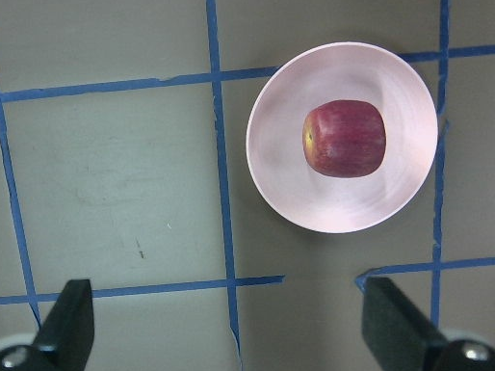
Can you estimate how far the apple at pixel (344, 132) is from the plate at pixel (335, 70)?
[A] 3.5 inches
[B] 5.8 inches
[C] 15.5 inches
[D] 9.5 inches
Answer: A
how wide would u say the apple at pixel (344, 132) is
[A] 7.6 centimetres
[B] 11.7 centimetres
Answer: A
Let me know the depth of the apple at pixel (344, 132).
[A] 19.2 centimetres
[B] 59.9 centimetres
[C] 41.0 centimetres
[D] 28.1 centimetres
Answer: C
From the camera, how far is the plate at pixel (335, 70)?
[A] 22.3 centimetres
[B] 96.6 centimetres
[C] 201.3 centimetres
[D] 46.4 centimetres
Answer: D
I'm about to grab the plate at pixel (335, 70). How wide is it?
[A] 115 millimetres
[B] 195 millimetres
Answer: B
